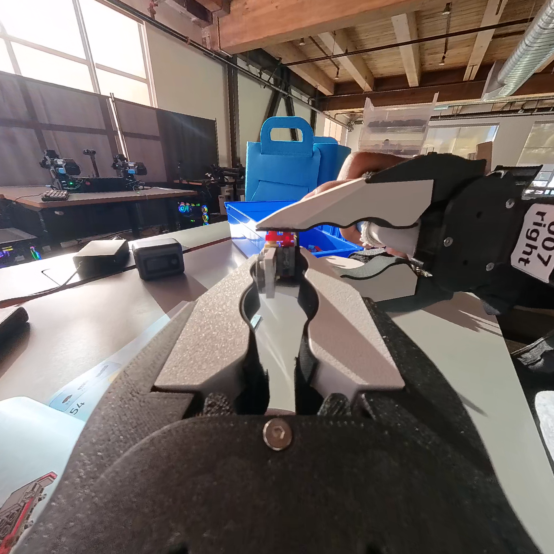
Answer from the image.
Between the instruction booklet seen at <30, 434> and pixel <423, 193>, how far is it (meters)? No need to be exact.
roughly 0.28 m

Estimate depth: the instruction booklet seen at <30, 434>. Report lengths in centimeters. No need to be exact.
roughly 15 cm

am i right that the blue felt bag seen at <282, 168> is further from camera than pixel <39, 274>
yes

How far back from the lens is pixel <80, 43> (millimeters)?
roughly 2877 mm

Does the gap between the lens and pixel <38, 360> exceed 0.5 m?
no

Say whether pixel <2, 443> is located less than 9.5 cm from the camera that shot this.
no

